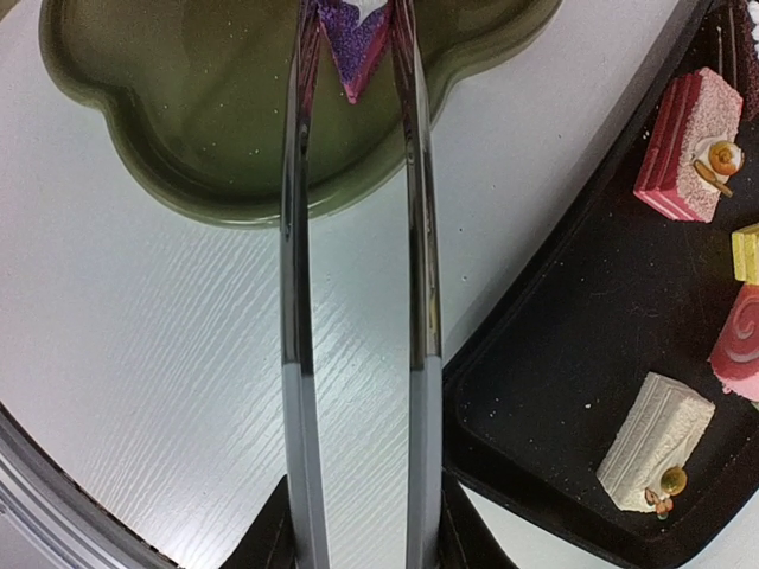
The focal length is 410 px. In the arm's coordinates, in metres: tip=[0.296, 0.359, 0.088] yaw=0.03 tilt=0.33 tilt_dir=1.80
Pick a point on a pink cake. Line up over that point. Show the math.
Pink cake: pixel (700, 112)
Where the gripper would land: (381, 372)
Gap right in the image ≈ 0.137 m
Gap up in the image ≈ 0.117 m
Image right, in the arm's axes = (cos(yaw), sin(yaw)) = (cos(0.03), sin(0.03)) = (1.000, 0.030)
Image up, in the arm's axes = (-sin(yaw), cos(yaw)) = (-0.030, 1.000)
Move = gap right * image right + gap up * image up = 0.137 * (1.000, 0.030) + 0.117 * (-0.030, 1.000) = (0.133, 0.121) m
Goal = tip + move = (0.296, 0.359) + (0.133, 0.121) = (0.429, 0.480) m
Length of the move = sqrt(0.133^2 + 0.121^2) = 0.180 m
Lined up to begin with (within 0.02 m)? 0.180 >= 0.02, so no
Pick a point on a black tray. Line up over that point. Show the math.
Black tray: pixel (625, 296)
Where the gripper would land: (381, 372)
Gap right in the image ≈ 0.118 m
Gap up in the image ≈ 0.033 m
Image right, in the arm's axes = (cos(yaw), sin(yaw)) = (cos(0.03), sin(0.03)) = (1.000, 0.030)
Image up, in the arm's axes = (-sin(yaw), cos(yaw)) = (-0.030, 1.000)
Move = gap right * image right + gap up * image up = 0.118 * (1.000, 0.030) + 0.033 * (-0.030, 1.000) = (0.117, 0.037) m
Goal = tip + move = (0.296, 0.359) + (0.117, 0.037) = (0.413, 0.396) m
Length of the move = sqrt(0.117^2 + 0.037^2) = 0.123 m
Lined up to begin with (within 0.02 m)? 0.123 >= 0.02, so no
